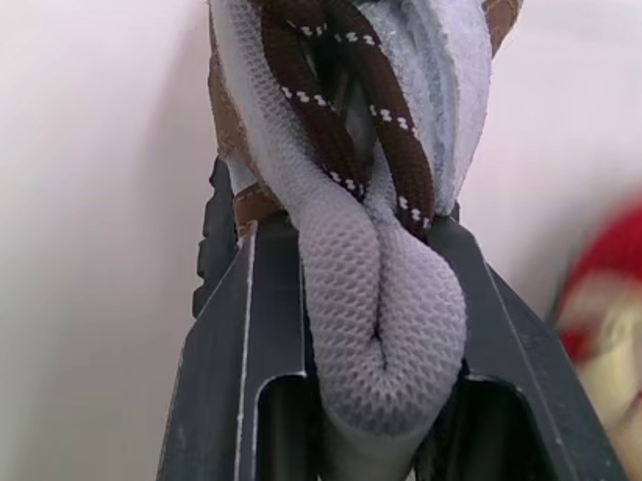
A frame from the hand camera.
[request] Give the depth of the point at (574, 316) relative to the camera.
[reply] It's 16.1 cm away.
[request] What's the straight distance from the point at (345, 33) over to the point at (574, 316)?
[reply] It comes to 11.9 cm.
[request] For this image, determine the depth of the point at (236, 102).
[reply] The point at (236, 102) sits about 7.5 cm away.
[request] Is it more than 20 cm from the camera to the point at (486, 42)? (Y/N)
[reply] N.
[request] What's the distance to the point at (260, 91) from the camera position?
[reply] Close to 7.1 cm.
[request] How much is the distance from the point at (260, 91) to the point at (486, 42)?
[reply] Roughly 3.1 cm.
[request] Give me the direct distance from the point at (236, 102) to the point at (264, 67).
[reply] Close to 0.7 cm.
